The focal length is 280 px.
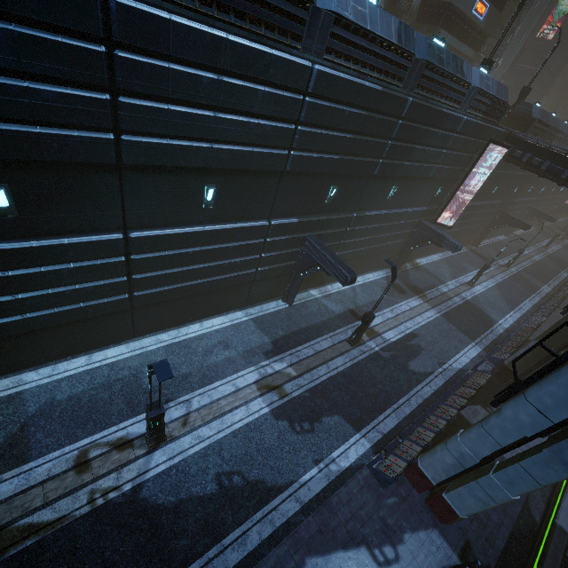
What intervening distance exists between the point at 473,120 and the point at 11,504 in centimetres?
2689

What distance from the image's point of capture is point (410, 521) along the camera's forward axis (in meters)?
10.9

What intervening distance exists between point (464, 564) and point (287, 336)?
11.0 m

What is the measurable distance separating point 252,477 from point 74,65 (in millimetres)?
13230

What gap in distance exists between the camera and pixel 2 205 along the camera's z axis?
734cm

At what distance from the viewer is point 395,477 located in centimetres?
1081

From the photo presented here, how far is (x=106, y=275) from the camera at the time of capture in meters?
10.2

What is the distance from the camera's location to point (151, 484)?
9.57 metres

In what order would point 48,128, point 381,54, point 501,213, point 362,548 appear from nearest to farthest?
point 48,128
point 362,548
point 381,54
point 501,213

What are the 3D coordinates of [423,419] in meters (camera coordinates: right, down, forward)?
(7.02, 6.79, 14.26)

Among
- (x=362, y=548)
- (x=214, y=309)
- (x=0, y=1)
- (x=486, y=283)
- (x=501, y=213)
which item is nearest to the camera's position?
(x=0, y=1)

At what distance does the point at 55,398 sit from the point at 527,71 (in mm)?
60755

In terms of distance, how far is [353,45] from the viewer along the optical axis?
10.4 meters

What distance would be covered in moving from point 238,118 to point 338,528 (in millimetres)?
14464

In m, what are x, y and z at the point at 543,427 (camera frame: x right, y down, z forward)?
(7.15, 3.95, 7.82)

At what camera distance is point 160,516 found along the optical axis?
29.7 feet

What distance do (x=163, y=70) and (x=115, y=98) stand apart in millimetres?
1426

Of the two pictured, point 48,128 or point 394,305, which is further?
point 394,305

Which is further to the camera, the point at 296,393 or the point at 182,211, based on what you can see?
the point at 296,393

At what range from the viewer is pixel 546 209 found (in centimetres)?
4816

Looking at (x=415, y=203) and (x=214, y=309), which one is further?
(x=415, y=203)

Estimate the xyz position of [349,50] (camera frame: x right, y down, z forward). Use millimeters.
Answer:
(2349, -8421, 10227)

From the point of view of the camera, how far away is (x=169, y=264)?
11461mm
